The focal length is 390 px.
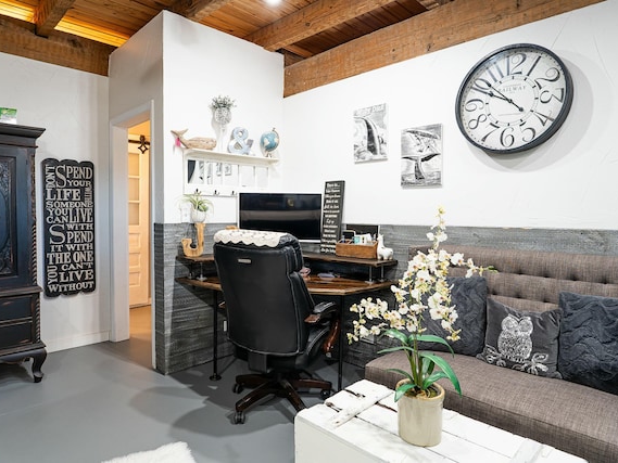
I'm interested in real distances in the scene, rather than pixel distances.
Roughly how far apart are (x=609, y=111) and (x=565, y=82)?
284 millimetres

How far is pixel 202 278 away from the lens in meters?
3.14

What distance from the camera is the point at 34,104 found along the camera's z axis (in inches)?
137

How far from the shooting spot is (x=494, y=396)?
1.80 m

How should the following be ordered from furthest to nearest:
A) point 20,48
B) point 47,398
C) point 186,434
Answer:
point 20,48, point 47,398, point 186,434

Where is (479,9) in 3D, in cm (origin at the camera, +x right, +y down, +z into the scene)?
(116, -152, 266)

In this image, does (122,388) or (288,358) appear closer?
(288,358)

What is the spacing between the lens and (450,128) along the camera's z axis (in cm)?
281

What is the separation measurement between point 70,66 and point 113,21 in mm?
614

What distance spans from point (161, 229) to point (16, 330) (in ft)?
4.25

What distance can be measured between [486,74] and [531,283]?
1.40 meters

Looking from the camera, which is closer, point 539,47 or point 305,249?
point 539,47

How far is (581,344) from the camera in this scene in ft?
6.23

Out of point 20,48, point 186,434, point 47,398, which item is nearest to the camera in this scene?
point 186,434

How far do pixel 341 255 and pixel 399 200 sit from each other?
65 cm

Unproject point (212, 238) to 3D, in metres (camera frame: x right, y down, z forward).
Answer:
(-0.86, 0.06, 3.42)

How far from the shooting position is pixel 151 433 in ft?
7.43

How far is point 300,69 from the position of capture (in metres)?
3.83

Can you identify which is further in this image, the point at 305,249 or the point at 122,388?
the point at 305,249

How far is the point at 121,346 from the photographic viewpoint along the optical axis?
3.78m

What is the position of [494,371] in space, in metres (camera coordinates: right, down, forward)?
(0.98, 0.74, 2.05)

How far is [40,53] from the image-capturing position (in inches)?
138

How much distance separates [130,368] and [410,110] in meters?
3.13
